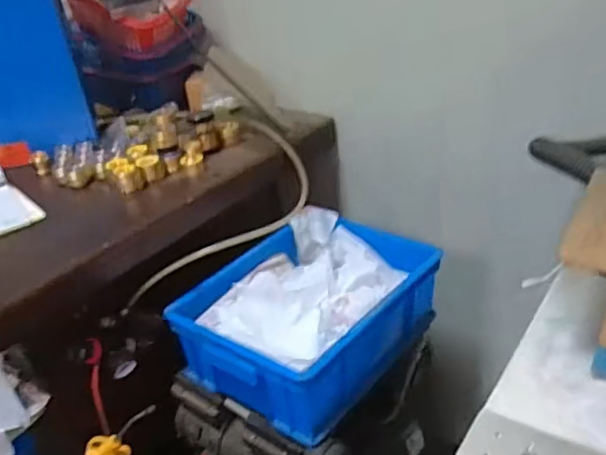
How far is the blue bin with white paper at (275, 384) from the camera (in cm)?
84.0
